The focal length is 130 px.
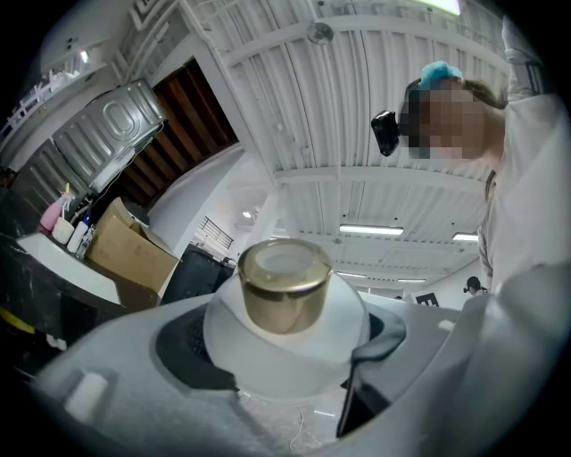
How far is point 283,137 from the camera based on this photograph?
1638 millimetres

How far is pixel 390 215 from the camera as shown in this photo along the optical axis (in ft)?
7.30

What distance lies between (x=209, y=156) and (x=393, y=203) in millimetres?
3087

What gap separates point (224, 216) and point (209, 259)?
22.250ft

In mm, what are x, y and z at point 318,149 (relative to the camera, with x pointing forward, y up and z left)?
(1657, 1045, -473)

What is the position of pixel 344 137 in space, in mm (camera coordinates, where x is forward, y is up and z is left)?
(1420, 1103, -756)

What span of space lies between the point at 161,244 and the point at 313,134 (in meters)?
1.97

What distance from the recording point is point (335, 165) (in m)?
1.79

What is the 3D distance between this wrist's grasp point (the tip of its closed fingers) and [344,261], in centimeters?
523.4

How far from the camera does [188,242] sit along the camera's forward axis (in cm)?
107.9

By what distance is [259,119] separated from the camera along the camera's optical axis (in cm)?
143.7

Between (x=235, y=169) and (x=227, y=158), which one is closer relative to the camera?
(x=235, y=169)

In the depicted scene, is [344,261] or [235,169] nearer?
[235,169]

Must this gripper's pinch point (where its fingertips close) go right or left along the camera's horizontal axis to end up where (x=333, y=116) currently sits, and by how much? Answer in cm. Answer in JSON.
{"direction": "right", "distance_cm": 54.2}

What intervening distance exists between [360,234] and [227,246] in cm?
683.2

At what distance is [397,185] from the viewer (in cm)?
168.0

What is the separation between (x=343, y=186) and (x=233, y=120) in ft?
6.10

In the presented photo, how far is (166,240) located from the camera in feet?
3.53

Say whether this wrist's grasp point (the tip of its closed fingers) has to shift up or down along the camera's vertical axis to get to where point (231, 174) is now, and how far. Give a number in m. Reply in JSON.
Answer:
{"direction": "up", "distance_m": 0.680}

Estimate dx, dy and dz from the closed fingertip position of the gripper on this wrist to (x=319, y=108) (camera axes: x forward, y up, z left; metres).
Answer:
(1.099, 1.387, -0.395)

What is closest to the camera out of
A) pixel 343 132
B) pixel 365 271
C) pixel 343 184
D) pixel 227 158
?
pixel 343 132

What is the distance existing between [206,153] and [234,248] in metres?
6.38

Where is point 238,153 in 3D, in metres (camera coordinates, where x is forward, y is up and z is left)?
(1.738, 1.035, 0.650)

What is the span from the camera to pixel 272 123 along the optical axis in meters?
1.50

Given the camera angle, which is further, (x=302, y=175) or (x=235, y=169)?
(x=302, y=175)

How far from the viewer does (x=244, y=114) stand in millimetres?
1240

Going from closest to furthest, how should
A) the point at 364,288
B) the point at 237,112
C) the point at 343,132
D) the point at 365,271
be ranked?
1. the point at 237,112
2. the point at 343,132
3. the point at 365,271
4. the point at 364,288
